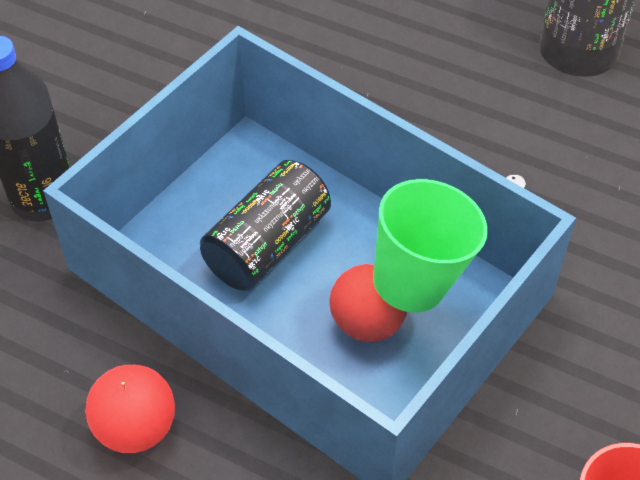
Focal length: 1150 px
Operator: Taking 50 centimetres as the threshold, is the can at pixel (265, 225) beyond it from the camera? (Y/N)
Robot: Y
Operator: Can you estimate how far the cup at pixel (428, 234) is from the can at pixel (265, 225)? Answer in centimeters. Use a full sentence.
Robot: The Euclidean distance from the can at pixel (265, 225) to the cup at pixel (428, 234) measures 15 centimetres.
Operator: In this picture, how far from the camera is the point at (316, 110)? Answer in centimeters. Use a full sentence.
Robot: From the lens, the point at (316, 110) is about 111 centimetres away.
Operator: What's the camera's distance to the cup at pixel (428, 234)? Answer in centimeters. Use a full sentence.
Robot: From the lens, the cup at pixel (428, 234) is about 100 centimetres away.
